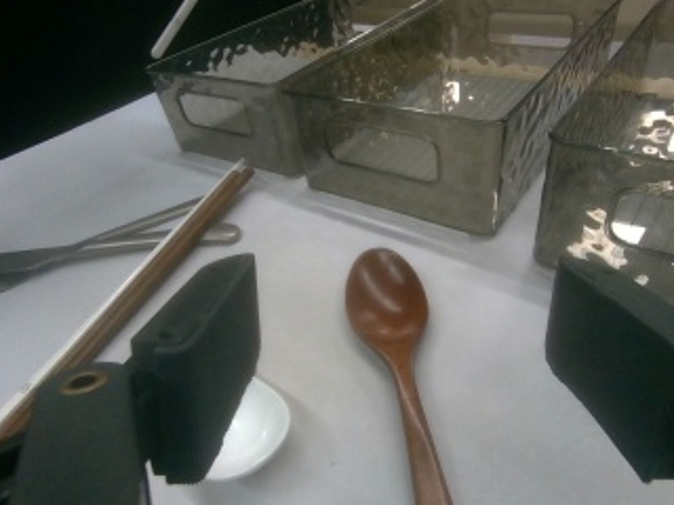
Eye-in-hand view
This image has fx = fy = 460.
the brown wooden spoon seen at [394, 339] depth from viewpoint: 8.4 inches.
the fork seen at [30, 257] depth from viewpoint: 12.8 inches.
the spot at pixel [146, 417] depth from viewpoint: 2.6 inches.
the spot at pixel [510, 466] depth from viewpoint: 6.8 inches.
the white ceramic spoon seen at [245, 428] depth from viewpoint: 7.8 inches.
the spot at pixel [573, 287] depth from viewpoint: 3.4 inches.
